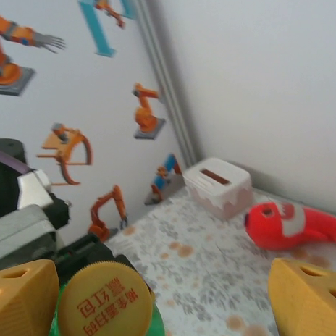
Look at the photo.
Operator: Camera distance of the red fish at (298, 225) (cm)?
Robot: Close to 57.4 cm.
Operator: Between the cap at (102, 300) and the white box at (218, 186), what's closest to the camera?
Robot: The cap is nearer the lens.
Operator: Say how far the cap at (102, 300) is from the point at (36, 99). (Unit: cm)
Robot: About 74.6 cm, straight-line.
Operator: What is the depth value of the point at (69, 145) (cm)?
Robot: Around 79.8 cm.
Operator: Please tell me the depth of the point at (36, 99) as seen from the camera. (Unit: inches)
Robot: Approximately 28.5 in.
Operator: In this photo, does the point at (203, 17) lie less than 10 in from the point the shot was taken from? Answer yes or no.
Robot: no
